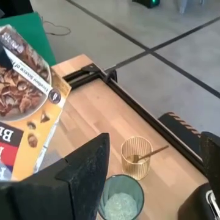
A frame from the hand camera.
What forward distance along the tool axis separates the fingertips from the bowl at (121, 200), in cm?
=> 24.6 centimetres.
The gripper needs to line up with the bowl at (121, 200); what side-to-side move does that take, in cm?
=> 4.0 centimetres left.
